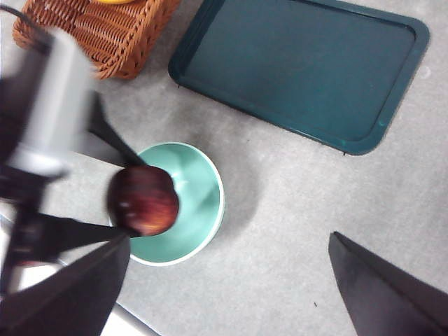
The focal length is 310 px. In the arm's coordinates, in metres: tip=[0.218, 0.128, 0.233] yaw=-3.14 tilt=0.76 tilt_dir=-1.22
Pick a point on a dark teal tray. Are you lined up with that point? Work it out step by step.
Dark teal tray: at (301, 67)
Spot straight below the gripper: (292, 263)
Error right in the picture: about 0.023 m
Error up in the picture: about 0.216 m
Picture right, in the arm's axes = (cos(yaw), sin(yaw)) = (cos(-3.14), sin(-3.14)) = (-1.000, -0.002)
Picture up, in the arm's axes = (-sin(yaw), cos(yaw)) = (0.002, -1.000)
Move = error right * picture right + error up * picture up = 0.023 * (-1.000, -0.002) + 0.216 * (0.002, -1.000) = (-0.023, -0.216) m
Target = tip + move = (0.218, 0.128) + (-0.023, -0.216) = (0.195, -0.088) m
Length of the move = sqrt((-0.023)^2 + (-0.216)^2) = 0.217 m
Lined up (within 0.02 m)? 0.217 >= 0.02, so no
